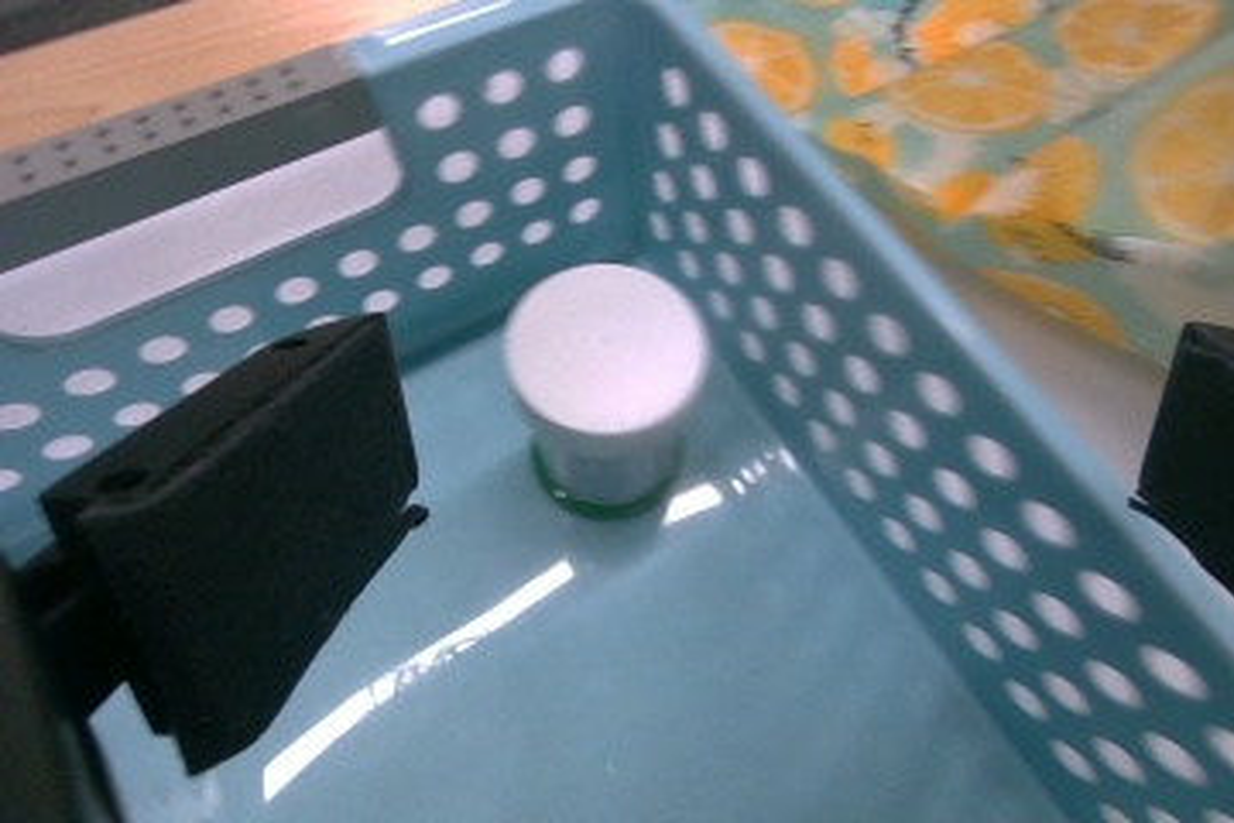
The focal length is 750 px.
For the jar, the width is 1.5 inches.
distance from the jar seen at x=608, y=378 to the basket seen at x=892, y=464 is roughly 2.5 inches
The jar sits 5.9 inches from the camera.
